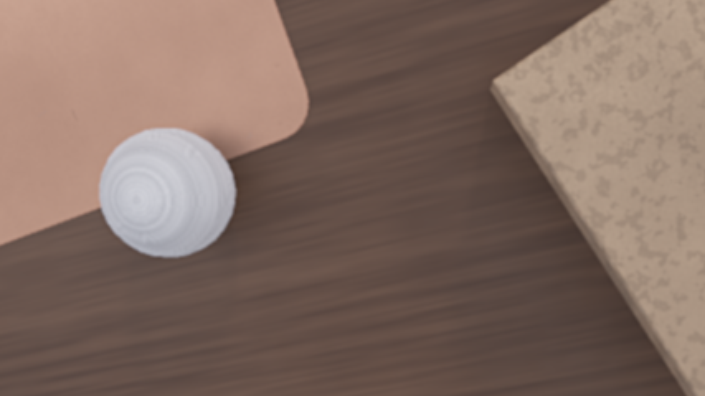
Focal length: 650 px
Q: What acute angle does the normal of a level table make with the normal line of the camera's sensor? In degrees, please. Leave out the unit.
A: 12
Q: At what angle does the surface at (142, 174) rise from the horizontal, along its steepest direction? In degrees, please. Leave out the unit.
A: 22
